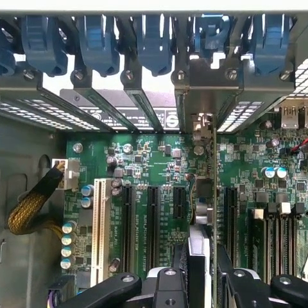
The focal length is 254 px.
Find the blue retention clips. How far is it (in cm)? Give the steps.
Pixel: (154, 39)
Edges: (137, 46), (170, 44)
Size in pixels = √((170 − 137)² + (46 − 44)²) = 33 px
Actual size ≈ 1.1 cm
Distance = focal length × actual size / size in pixels = 254 × 1.1 / 33 = 8.5 cm
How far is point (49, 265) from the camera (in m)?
0.198
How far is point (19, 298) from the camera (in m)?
0.165
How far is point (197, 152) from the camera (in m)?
0.208
